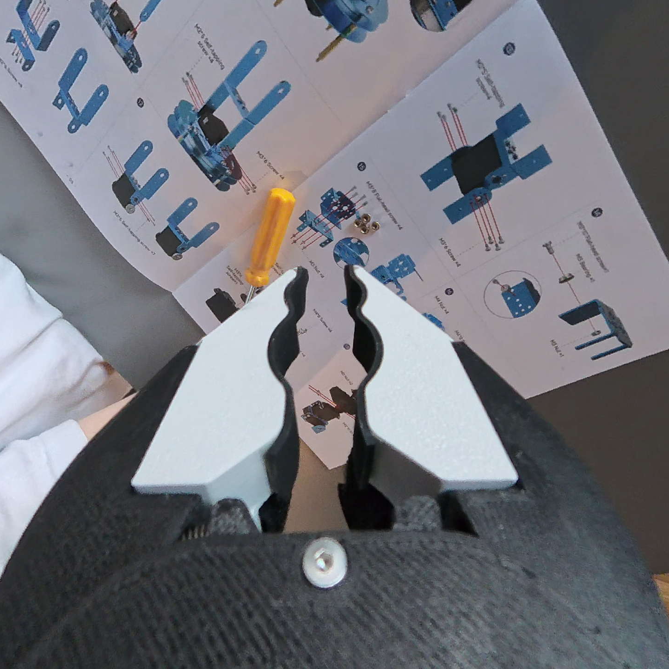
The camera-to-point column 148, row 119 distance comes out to 22 centimetres.
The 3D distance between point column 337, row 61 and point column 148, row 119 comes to 12 centimetres.
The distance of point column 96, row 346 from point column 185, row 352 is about 31 centimetres.
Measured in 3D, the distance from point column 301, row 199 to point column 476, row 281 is 12 centimetres.
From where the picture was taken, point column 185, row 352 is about 9 centimetres away.
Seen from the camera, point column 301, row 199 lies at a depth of 23 centimetres.
